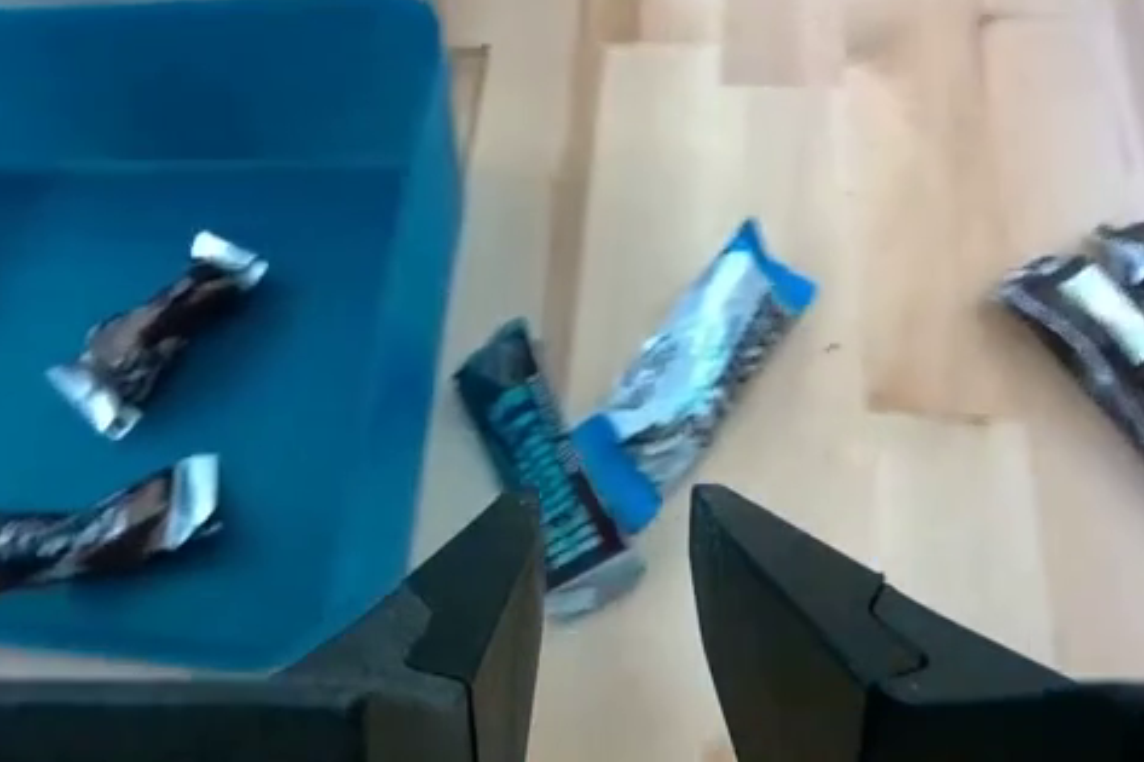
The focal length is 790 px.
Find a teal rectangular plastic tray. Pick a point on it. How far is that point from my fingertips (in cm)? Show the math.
Where the fingertips would meet: at (618, 517), depth: about 11.0 cm
Teal rectangular plastic tray: at (15, 146), depth: about 29.4 cm
Forward = object depth - fingertip depth = 29.4 - 11.0 = 18.4 cm
Right of the fingertips: about -21.1 cm
Down from the fingertips: about -10.8 cm
Distance = sqrt(forward^2 + right^2 + down^2) = sqrt(18.4^2 + (-21.1)^2 + (-10.8)^2) = 30.0 cm
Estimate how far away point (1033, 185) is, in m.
0.249
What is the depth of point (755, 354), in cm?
22.6
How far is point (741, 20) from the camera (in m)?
0.291
